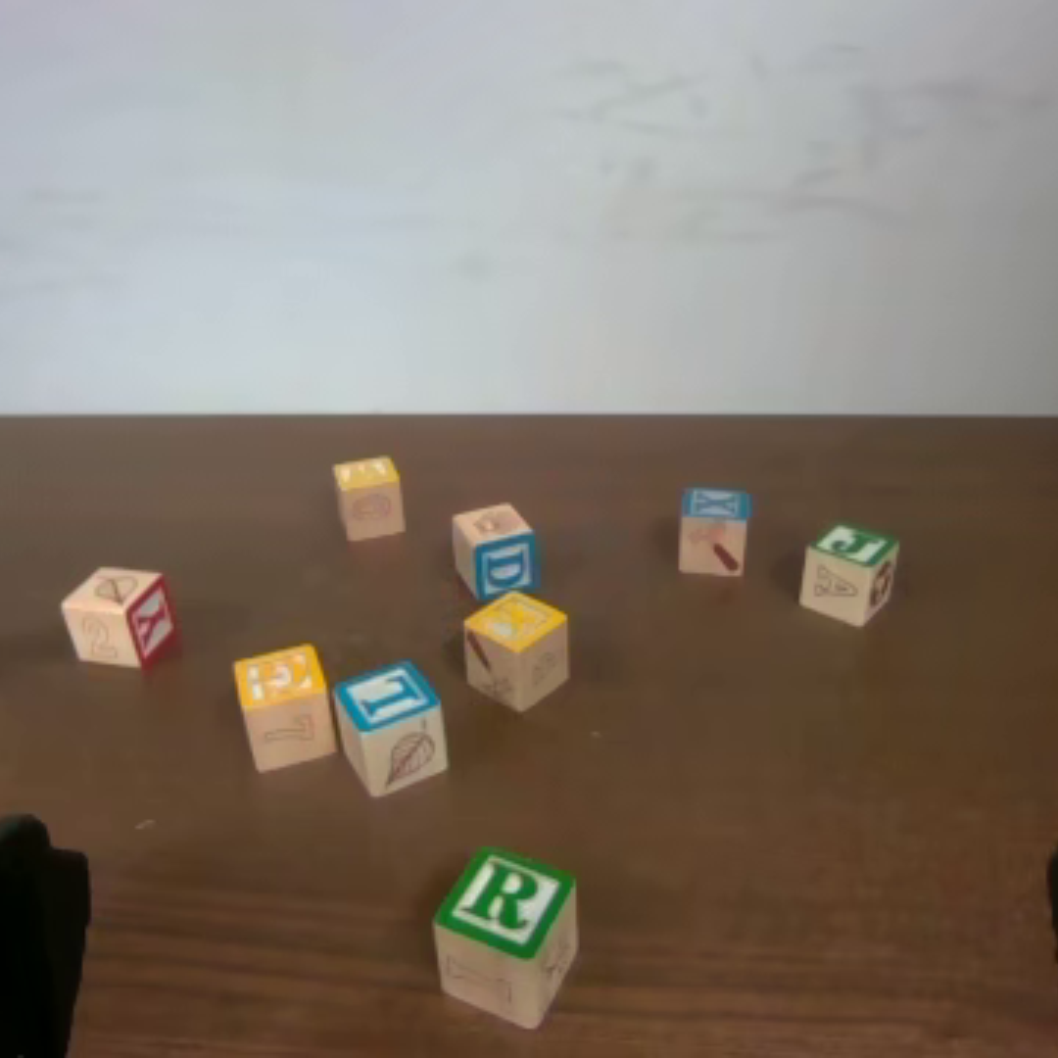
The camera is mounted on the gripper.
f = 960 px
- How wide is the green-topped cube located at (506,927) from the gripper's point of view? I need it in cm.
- 3.8 cm.
